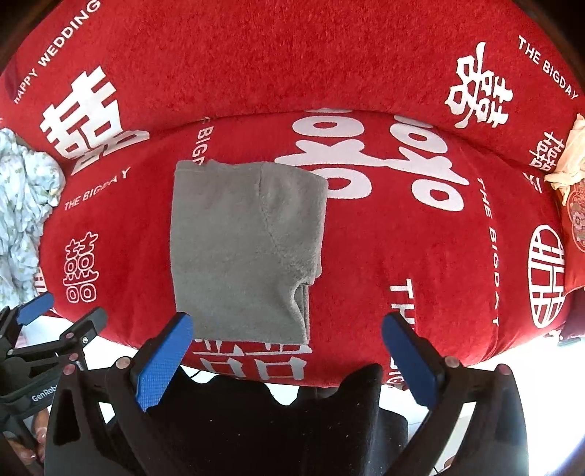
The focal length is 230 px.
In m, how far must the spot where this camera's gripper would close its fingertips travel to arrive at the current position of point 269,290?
0.174

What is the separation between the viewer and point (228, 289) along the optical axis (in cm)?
30.6

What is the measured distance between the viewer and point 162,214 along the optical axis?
0.401 m

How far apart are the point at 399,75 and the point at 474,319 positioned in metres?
0.460

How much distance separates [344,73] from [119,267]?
584 millimetres

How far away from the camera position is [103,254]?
1.316 ft

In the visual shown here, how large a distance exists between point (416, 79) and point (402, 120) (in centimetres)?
14.2

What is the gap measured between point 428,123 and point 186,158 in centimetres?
54.3

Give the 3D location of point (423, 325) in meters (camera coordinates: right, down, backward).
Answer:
(0.227, 0.128, -0.312)

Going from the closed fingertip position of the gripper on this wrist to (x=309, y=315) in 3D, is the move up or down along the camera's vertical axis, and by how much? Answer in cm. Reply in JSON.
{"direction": "down", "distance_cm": 5.7}

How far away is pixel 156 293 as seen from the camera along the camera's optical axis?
14.84 inches

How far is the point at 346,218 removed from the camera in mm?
353

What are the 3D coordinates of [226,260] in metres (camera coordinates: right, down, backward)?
(-0.085, 0.016, -0.311)

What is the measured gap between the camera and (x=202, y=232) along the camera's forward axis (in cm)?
31.8

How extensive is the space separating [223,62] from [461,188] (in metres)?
0.506

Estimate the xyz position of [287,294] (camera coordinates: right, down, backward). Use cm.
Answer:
(0.1, 6.0, -29.1)

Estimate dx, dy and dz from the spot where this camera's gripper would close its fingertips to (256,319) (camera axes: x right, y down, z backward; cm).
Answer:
(-4.4, 6.1, -17.0)

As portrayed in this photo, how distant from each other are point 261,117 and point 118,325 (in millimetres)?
571

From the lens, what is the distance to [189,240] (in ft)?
1.040

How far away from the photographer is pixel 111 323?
395 millimetres

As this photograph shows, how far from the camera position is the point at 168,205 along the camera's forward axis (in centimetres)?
40.2

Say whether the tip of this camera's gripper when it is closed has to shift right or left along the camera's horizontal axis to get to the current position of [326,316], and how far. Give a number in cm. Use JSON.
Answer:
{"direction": "right", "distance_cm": 5.9}
